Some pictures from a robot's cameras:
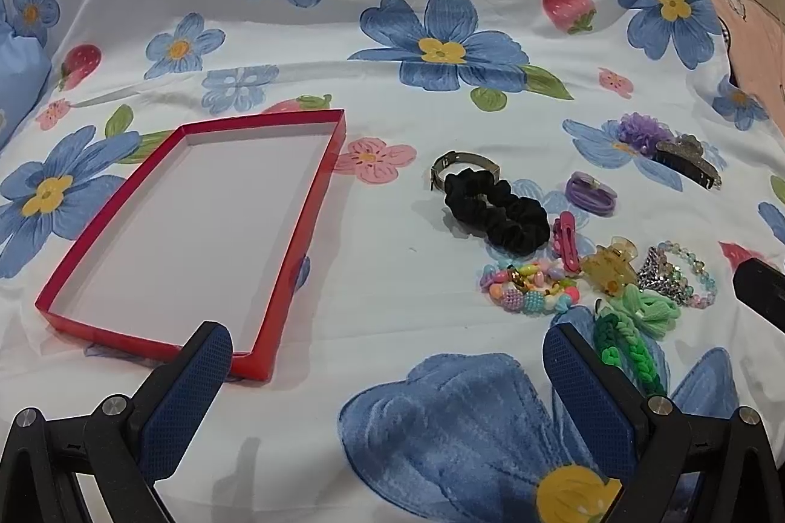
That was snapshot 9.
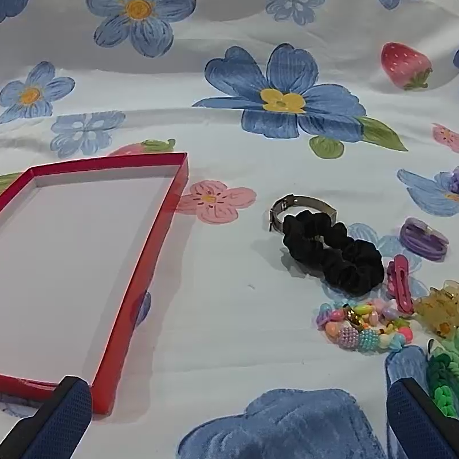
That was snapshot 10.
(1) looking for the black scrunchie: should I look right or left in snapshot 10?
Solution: right
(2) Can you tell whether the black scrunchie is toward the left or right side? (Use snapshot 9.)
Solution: right
